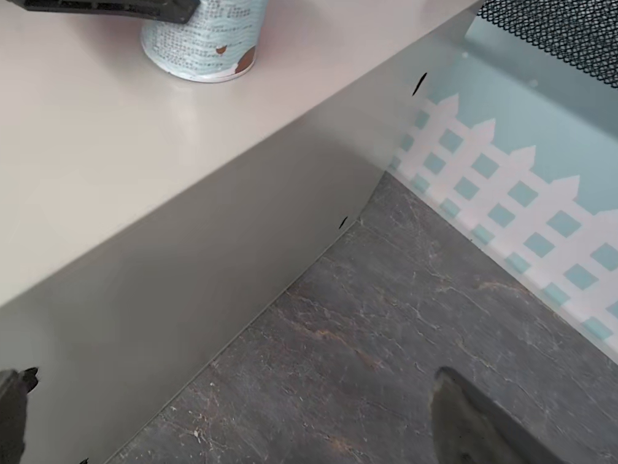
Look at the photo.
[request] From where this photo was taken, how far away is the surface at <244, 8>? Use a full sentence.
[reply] The surface at <244, 8> appears at a camera distance of 0.198 m.
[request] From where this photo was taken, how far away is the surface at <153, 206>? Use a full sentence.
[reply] The surface at <153, 206> appears at a camera distance of 0.172 m.
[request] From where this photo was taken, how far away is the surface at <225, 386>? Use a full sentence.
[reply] The surface at <225, 386> appears at a camera distance of 0.487 m.
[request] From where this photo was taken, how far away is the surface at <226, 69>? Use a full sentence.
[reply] The surface at <226, 69> appears at a camera distance of 0.225 m.
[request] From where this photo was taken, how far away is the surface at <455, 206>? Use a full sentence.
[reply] The surface at <455, 206> appears at a camera distance of 0.760 m.
